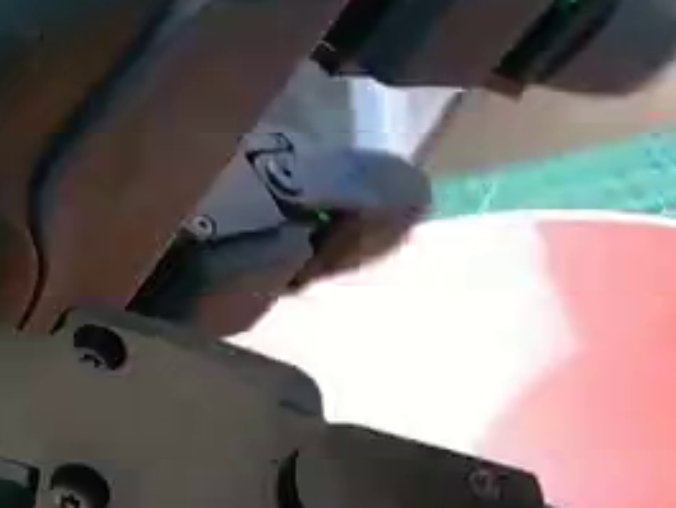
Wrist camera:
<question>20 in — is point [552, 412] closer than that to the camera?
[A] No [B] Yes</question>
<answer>B</answer>
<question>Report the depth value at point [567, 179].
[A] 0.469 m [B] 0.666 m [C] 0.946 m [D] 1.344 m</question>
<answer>A</answer>
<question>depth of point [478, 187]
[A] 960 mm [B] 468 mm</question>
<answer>B</answer>
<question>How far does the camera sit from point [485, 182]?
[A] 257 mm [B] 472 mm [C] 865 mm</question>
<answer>B</answer>
